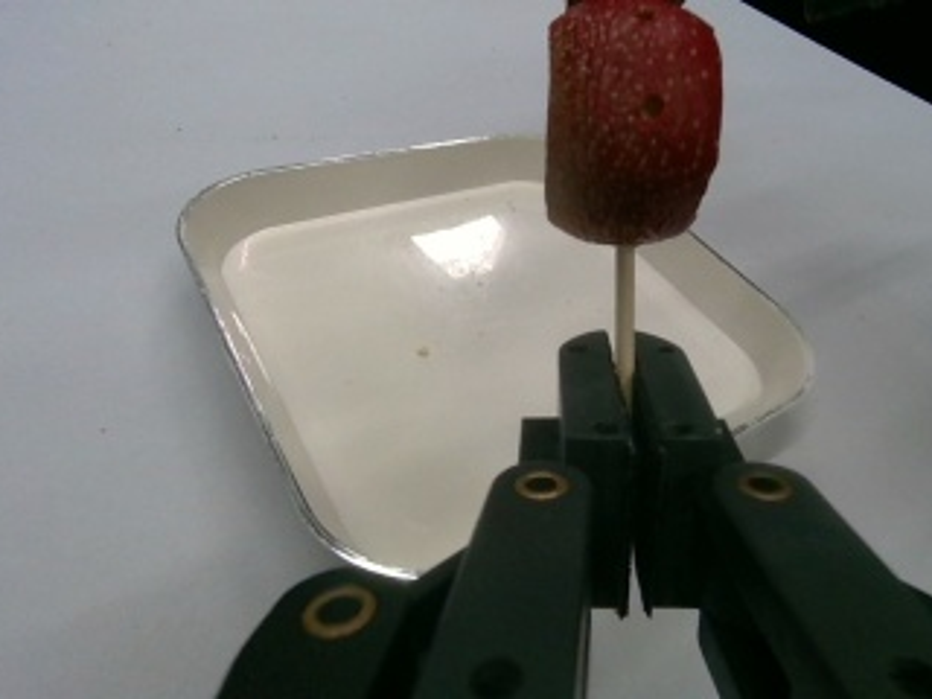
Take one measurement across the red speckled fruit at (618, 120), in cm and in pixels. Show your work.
Actual size ≈ 2.2 cm
Endpoints: (548, 118), (716, 125)
Apparent size = sqrt((716 - 548)^2 + (125 - 118)^2) = 168 px
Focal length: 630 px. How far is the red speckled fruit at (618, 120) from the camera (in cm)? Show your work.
Distance from the camera = focal length * actual size / apparent size = 630 * 2.2 / 168 = 8.2 cm
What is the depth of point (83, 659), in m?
0.115
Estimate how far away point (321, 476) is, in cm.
14.8
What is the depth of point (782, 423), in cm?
19.2
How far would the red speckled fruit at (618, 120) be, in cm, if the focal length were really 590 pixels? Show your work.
Distance from the camera = focal length * actual size / apparent size = 590 * 2.2 / 168 = 7.7 cm
